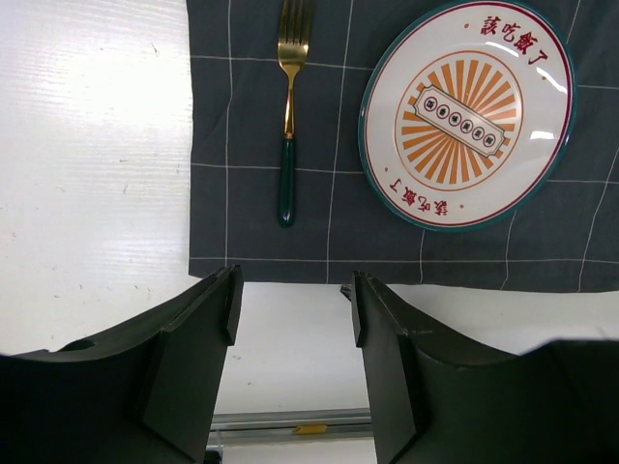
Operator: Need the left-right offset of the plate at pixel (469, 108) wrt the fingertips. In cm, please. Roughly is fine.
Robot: Right: 15 centimeters
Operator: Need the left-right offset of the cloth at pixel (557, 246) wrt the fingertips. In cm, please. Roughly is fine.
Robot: Right: 27 centimeters
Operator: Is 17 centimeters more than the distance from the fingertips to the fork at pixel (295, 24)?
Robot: Nope
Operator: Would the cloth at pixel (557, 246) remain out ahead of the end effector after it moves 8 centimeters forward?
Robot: Yep
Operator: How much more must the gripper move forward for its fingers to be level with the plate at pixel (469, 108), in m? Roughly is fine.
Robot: 0.23 meters
